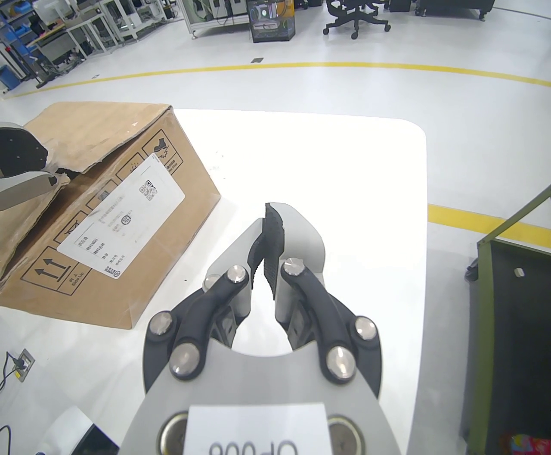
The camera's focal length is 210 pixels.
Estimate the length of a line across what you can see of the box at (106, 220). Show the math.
Physical size ≈ 26.2 cm
Endpoints: (90, 323), (126, 103)
Size in pixels = sqrt((126 - 90)^2 + (323 - 103)^2) = 223 px
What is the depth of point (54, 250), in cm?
17.0
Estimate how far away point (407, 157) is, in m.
0.336
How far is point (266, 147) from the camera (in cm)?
41.3
